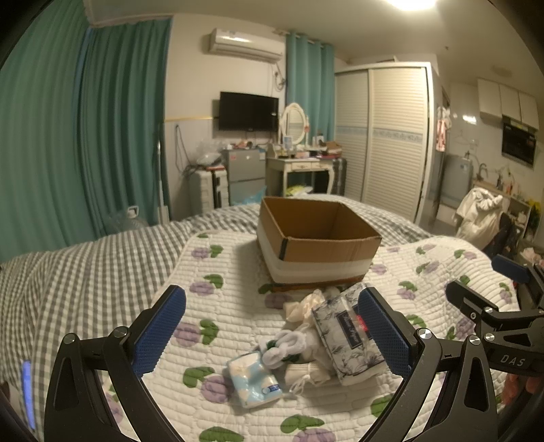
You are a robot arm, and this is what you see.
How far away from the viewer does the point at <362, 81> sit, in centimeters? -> 206.3 centimeters
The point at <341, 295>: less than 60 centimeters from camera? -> Yes
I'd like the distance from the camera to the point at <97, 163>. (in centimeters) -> 142.7 centimeters
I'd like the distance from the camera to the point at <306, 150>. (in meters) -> 2.341 meters
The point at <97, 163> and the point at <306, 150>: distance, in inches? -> 90.2 inches
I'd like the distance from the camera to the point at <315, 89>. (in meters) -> 2.316 meters
